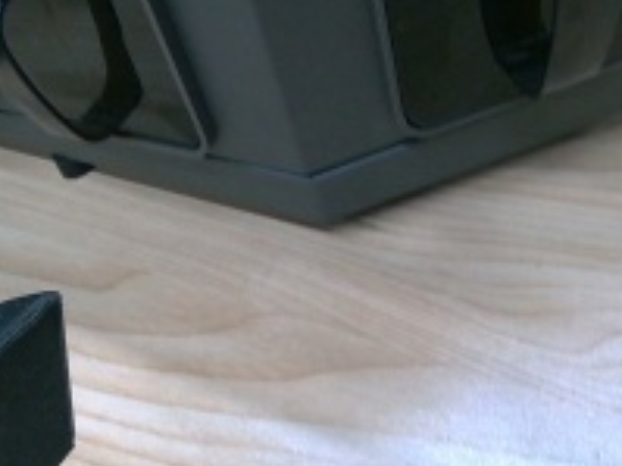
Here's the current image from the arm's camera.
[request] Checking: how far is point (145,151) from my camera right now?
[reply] 23.6 cm, roughly.
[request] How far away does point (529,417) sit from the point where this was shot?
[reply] 17.4 cm, roughly.
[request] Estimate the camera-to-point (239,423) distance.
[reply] The camera is 18.9 cm from point (239,423).
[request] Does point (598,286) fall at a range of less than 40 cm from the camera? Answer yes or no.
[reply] yes
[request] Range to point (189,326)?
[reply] I'd say 21.6 cm.
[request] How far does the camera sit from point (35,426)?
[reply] The camera is 8.1 cm from point (35,426).
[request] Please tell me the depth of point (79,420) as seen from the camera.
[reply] Its depth is about 20.1 cm.
